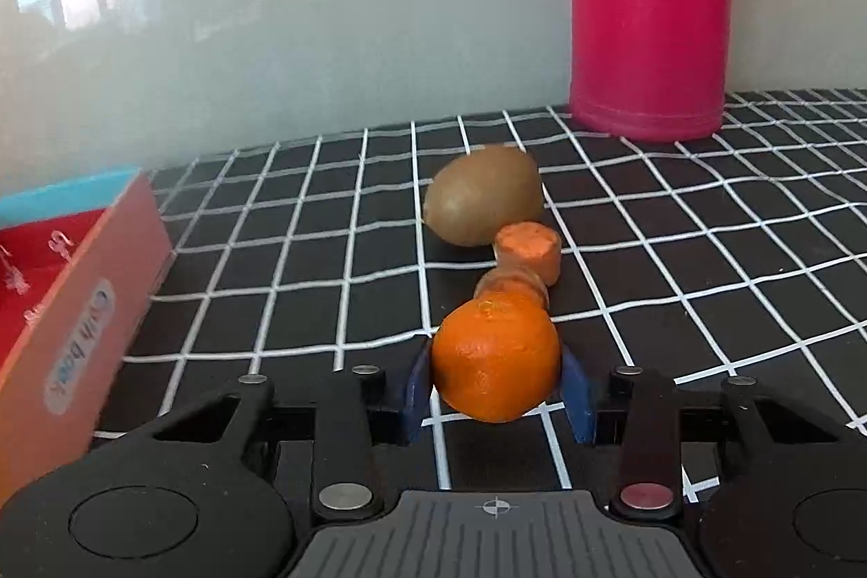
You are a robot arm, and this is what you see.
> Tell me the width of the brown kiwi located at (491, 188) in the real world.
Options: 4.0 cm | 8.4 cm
4.0 cm
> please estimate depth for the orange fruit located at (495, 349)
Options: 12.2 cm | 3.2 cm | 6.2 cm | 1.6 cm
12.2 cm
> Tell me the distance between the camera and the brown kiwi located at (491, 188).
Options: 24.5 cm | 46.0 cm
24.5 cm
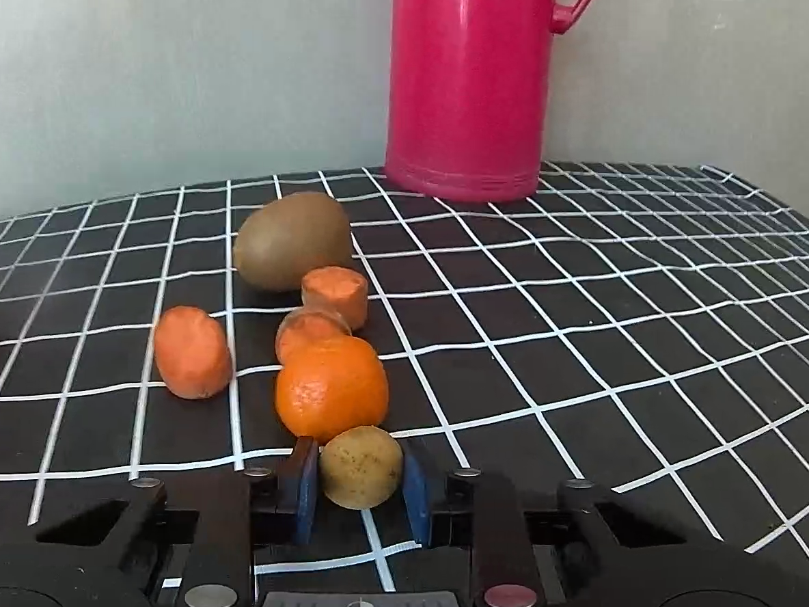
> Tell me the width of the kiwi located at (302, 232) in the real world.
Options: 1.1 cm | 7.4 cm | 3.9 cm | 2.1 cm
3.9 cm
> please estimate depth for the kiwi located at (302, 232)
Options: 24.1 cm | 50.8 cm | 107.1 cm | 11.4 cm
24.1 cm
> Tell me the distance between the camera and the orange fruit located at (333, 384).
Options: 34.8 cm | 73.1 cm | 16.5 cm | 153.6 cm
16.5 cm
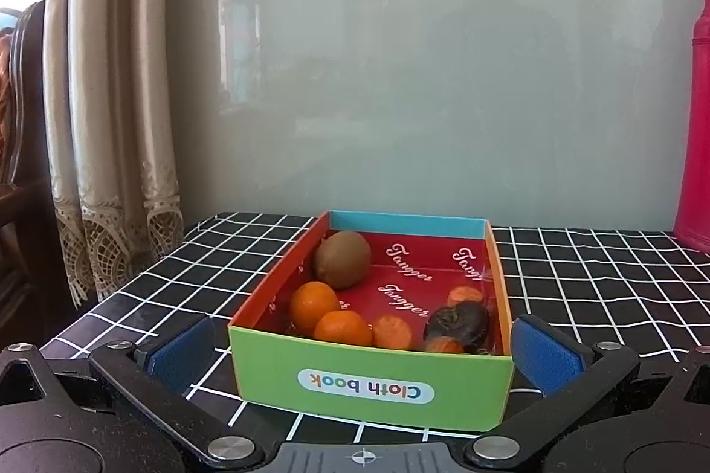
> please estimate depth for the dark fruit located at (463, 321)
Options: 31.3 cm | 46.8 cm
31.3 cm
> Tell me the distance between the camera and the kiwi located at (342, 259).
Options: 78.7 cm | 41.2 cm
41.2 cm
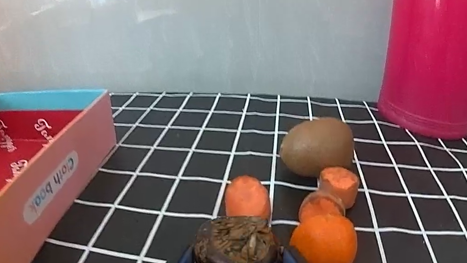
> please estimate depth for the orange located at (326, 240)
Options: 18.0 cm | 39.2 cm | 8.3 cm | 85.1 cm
18.0 cm
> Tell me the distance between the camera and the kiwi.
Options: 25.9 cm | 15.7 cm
25.9 cm
